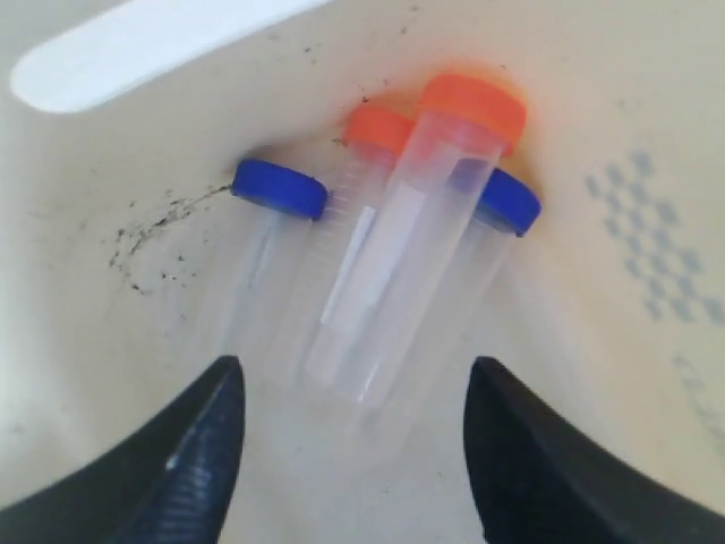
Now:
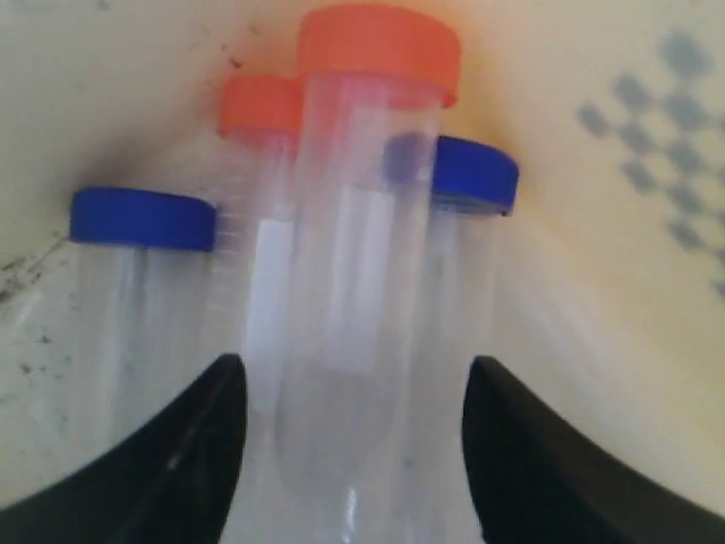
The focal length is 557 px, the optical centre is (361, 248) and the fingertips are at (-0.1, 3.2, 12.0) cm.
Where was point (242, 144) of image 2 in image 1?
[359, 152]
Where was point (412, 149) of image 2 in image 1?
[473, 175]
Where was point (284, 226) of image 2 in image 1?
[374, 212]
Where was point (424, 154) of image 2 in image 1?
[479, 182]
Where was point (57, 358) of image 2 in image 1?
[186, 273]
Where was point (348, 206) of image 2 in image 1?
[422, 207]
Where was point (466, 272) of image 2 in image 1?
[477, 269]
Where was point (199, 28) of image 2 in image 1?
[350, 76]
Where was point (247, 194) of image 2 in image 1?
[356, 186]
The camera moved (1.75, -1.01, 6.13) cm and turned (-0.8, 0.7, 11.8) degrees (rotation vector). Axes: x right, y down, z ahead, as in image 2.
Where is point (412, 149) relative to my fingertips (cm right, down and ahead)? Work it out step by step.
Same point in image 1: (473, 175)
Lens distortion: small
Without the rotation = (473, 175) rotated by (0.8, -0.7, -11.8) degrees = (448, 147)
Shift in x = 448 − 412 = 36 px
Pixels from centre = 448 − 361 = 87 px
Depth = (focal length × move right − pixels from centre × move ahead) / shift = (557 × 1.75 − 87 × 6.13) / 36 = (974.75 − 533.31) / 36 = 441.44 / 36 = 12.3 cm
Right of the camera = (x − centre x) × depth / focal length = (412 − 361) × 12.3 / 557 = 1.1 cm
Down from the camera = (y − centre y) × depth / focal length = (149 − 248) × 12.3 / 557 = -2.2 cm
Offset = (right, down, depth) − fingertips = (1.1, -2.2, 12.3) − (-0.1, 3.2, 12.0) = (1.2, -5.4, 0.3) cm
If I closed now, would that point be between the fingertips? no
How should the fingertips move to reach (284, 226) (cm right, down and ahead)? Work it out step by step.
Same point in image 1: (374, 212)
Lens distortion: small
Without the rotation = (374, 212) rotated by (0.8, -0.7, -11.8) degrees = (359, 203)
Shift in x = 359 − 284 = 75 px
Pixels from centre = 359 − 361 = -2 px
Depth = (focal length × move right − pixels from centre × move ahead) / shift = (557 × 1.75 − (-2) × 6.13) / 75 = (974.75 − (-12.26)) / 75 = 987.01 / 75 = 13.2 cm
Right of the camera = (x − centre x) × depth / focal length = (284 − 361) × 13.2 / 557 = -1.8 cm
Down from the camera = (y − centre y) × depth / focal length = (226 − 248) × 13.2 / 557 = -0.5 cm
Offset = (right, down, depth) − fingertips = (-1.8, -0.5, 13.2) − (-0.1, 3.2, 12.0) = (-1.7, -3.7, 1.2) cm
If I closed now, would that point be between the fingertips? no
